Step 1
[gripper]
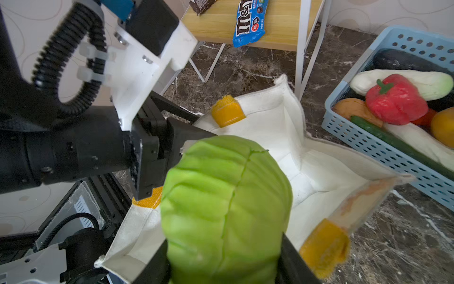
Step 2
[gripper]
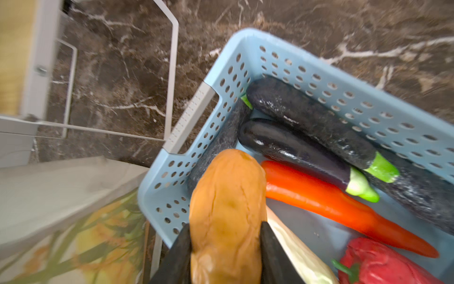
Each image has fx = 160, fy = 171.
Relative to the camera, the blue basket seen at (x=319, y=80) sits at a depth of 0.147 m.
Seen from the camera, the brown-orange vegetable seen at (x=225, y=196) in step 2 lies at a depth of 0.083 m.
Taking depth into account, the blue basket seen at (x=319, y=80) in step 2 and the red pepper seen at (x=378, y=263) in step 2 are 0.151 m apart.
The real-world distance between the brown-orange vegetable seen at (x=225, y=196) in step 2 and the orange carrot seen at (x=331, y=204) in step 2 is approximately 0.145 m.
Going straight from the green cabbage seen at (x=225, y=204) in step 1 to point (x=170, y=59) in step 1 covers 0.103 m.
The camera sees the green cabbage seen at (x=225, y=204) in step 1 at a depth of 0.065 m.
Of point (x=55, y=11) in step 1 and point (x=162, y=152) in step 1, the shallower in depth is point (x=162, y=152) in step 1.
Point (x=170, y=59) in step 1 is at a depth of 0.116 m.
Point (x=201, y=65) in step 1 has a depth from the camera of 0.542 m.
